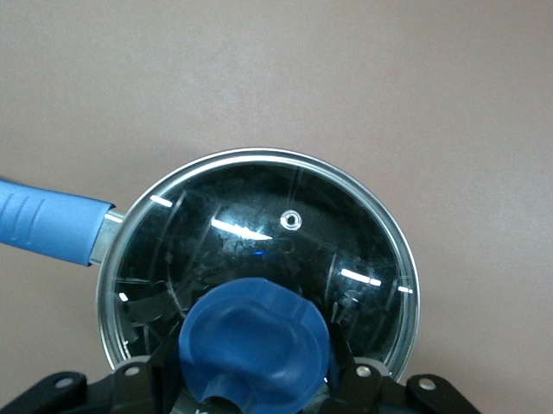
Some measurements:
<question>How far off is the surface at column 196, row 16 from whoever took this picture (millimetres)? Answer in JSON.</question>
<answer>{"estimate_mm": 253}</answer>
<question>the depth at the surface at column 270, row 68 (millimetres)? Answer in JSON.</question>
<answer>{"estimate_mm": 258}</answer>
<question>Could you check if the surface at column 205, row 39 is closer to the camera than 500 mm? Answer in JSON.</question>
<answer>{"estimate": true}</answer>
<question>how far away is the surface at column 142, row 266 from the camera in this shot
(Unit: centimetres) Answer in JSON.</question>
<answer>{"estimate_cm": 17.6}</answer>
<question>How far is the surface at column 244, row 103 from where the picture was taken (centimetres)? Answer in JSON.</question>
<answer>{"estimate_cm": 26.0}</answer>
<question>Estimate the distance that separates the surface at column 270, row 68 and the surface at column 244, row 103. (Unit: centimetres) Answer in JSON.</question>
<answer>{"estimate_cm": 3.3}</answer>
